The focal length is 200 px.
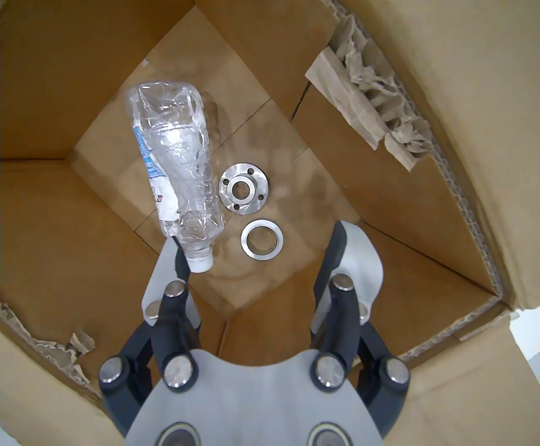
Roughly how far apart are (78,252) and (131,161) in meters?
0.108

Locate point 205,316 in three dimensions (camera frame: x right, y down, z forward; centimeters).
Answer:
(-7.8, 11.9, 26.2)

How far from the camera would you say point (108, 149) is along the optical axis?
0.732ft

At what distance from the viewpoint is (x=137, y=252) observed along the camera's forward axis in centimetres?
23.9

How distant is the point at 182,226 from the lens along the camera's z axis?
0.679 feet

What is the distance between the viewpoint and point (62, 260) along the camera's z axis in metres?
0.167

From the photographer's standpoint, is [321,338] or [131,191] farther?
[131,191]

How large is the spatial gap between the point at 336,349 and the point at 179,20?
0.294 meters

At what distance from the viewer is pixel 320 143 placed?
7.22 inches

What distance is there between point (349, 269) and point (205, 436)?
2.77 inches

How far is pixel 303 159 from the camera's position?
0.222 metres

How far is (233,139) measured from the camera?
0.220 meters

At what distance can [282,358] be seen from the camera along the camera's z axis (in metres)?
0.177

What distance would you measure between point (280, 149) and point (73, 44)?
7.81 inches

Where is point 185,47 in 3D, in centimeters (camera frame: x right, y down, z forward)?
(-8.2, -17.9, 19.4)

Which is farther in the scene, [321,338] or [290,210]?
[290,210]

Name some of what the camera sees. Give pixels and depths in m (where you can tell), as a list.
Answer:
- metal flange disc (244, 188): 0.233 m
- crumpled clear plastic bottle (175, 168)
- plain metal ring (262, 239)

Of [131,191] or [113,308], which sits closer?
[113,308]
